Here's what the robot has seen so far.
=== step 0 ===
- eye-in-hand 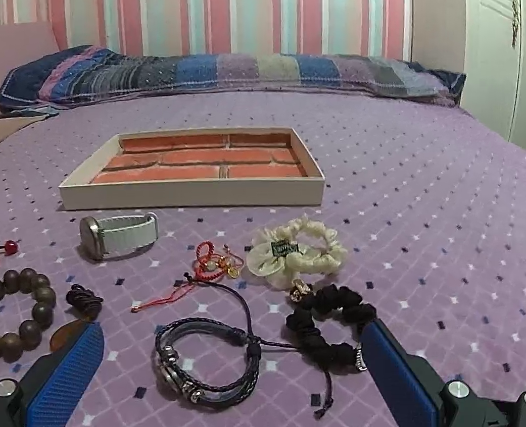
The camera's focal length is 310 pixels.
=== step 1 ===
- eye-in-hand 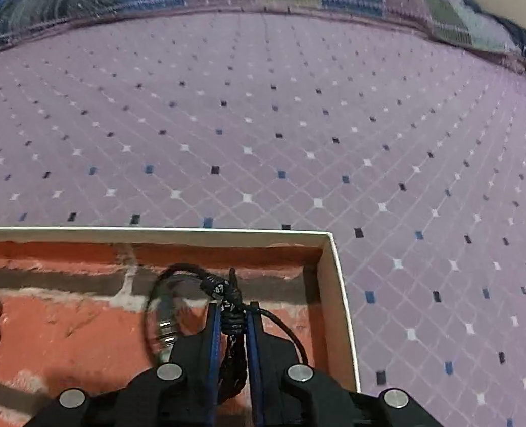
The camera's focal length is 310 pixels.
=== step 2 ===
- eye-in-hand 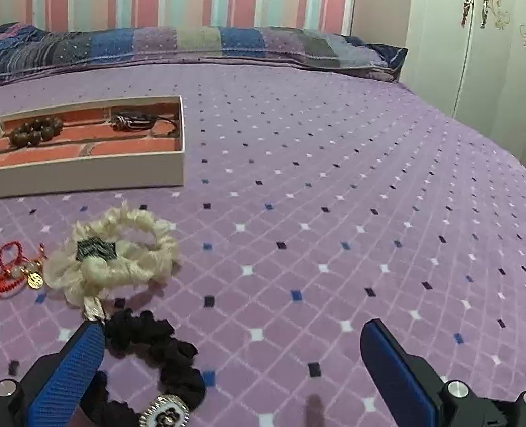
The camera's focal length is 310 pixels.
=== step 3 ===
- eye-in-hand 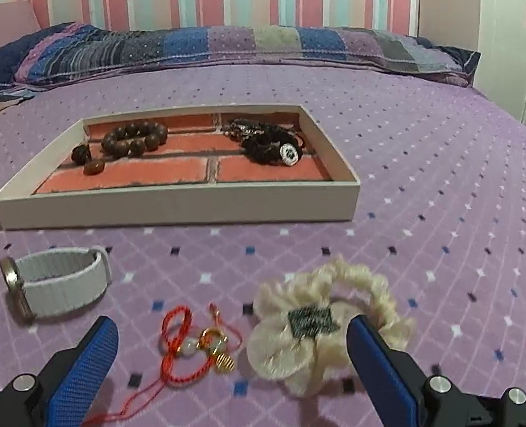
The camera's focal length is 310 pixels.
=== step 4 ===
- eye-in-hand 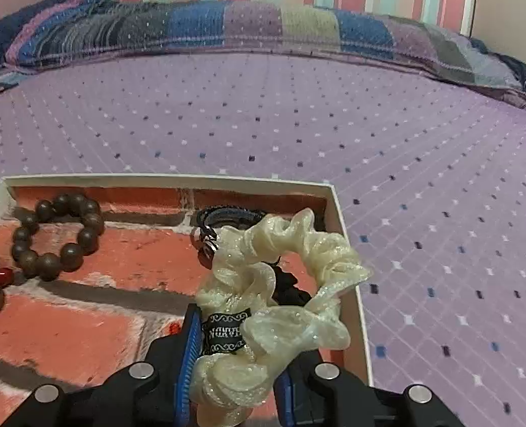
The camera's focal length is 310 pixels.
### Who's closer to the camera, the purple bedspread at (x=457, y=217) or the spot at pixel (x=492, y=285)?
The spot at pixel (x=492, y=285) is the nearer one.

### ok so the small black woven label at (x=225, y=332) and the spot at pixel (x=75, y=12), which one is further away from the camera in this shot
It would be the spot at pixel (x=75, y=12).

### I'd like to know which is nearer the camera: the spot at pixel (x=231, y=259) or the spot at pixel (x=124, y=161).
Closer: the spot at pixel (x=231, y=259)

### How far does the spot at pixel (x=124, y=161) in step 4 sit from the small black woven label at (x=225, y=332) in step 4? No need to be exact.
About 28 cm.

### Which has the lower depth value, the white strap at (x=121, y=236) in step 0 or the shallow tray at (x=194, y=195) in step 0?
The white strap sits closer.

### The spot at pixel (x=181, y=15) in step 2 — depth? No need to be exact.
143 cm.

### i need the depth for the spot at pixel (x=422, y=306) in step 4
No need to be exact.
I'd estimate 20 cm.

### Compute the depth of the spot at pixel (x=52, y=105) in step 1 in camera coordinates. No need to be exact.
32 cm or so.

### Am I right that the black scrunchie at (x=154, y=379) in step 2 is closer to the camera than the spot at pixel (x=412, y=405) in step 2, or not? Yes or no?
No

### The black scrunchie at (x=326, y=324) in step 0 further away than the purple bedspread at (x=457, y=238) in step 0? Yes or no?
No

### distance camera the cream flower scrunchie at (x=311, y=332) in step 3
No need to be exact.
Its depth is about 14 cm.

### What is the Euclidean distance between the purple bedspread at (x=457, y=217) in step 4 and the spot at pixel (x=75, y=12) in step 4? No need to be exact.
Looks like 146 cm.

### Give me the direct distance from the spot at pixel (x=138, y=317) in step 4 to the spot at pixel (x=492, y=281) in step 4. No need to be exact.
About 29 cm apart.

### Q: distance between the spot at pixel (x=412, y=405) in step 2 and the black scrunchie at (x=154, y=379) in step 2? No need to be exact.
It's about 11 cm.

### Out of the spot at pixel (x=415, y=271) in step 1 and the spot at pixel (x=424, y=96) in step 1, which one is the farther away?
The spot at pixel (x=424, y=96) in step 1 is deeper.

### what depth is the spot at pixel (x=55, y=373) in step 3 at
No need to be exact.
Its depth is about 7 cm.

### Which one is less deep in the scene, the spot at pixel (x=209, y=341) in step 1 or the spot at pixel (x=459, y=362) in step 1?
The spot at pixel (x=209, y=341) in step 1 is closest.

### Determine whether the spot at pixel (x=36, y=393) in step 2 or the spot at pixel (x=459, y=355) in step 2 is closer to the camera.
The spot at pixel (x=36, y=393) in step 2 sits closer.

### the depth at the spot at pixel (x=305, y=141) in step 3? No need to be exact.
39 cm.

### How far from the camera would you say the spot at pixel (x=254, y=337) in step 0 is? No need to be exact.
19 cm, roughly.

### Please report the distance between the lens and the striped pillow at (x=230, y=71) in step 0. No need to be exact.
It's 114 cm away.

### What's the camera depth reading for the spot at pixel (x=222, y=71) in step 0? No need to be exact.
114 cm or so.

